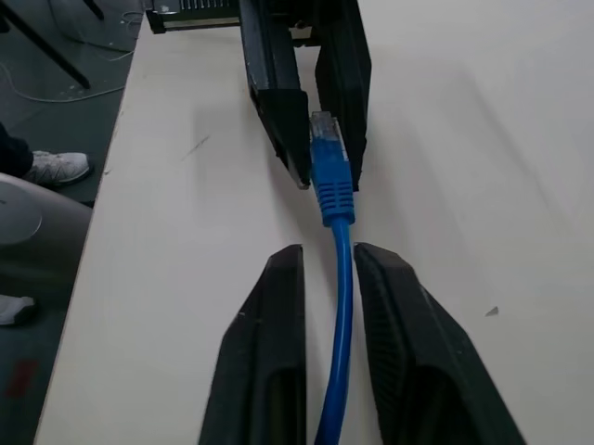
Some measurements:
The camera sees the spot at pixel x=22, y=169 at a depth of 920 mm.
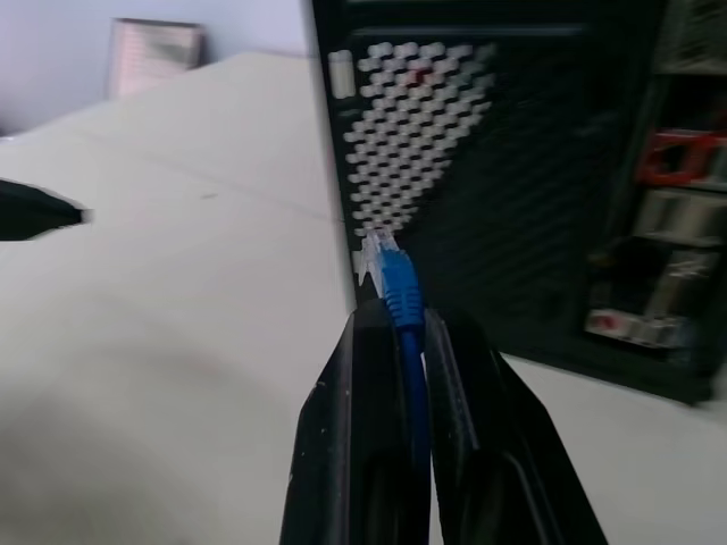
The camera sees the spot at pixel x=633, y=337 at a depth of 216 mm.
